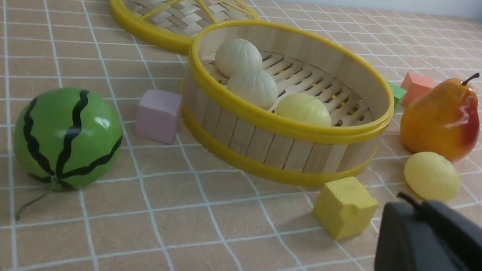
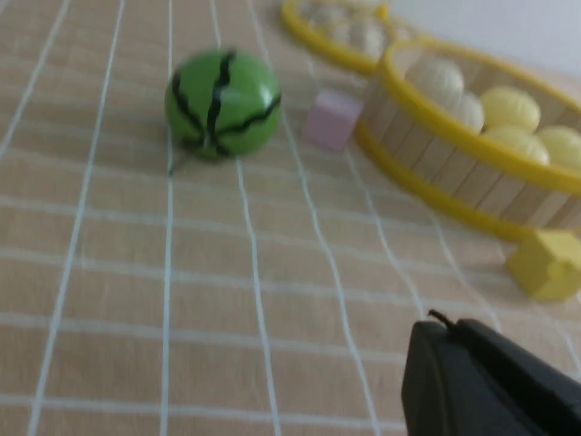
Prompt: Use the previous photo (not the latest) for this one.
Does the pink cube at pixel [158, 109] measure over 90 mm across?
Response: No

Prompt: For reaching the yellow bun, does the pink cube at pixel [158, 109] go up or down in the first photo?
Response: down

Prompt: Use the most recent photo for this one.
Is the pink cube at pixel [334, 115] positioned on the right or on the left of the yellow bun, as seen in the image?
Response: left

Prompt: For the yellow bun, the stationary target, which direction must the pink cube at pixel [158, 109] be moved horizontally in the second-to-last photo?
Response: right

